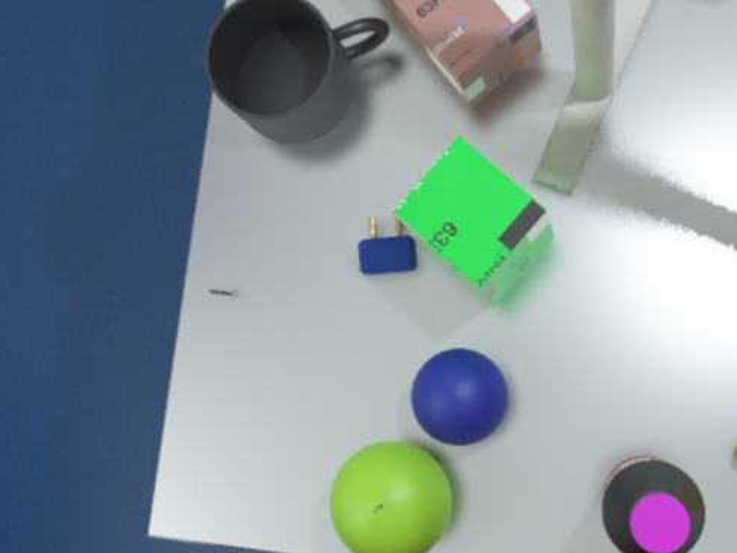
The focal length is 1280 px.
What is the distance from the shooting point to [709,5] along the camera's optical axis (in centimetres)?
90.5

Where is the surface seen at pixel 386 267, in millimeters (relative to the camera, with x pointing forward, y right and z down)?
(911, 13, -6)

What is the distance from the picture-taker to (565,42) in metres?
0.921

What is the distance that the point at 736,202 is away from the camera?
886 mm

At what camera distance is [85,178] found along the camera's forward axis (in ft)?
5.819

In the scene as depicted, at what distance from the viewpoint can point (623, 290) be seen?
0.893 metres

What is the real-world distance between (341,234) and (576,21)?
10.67 inches

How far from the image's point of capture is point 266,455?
92.6 centimetres

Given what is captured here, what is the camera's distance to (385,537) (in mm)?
831

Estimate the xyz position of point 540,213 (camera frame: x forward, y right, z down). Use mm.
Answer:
(791, 107, -39)

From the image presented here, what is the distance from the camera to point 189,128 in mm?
1755
